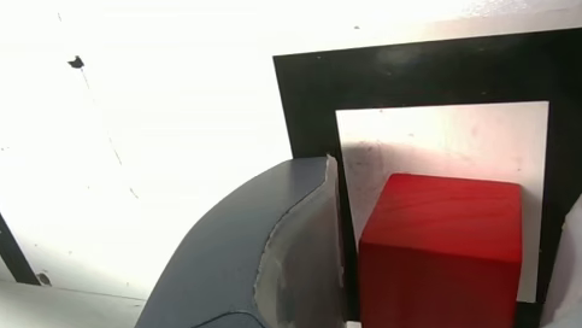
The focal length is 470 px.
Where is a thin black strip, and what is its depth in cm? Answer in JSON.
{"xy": [22, 268], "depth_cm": 25.4}
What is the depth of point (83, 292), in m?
0.247
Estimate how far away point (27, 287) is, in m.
0.263
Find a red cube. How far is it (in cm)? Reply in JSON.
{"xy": [439, 258], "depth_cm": 11.6}
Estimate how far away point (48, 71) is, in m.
0.179
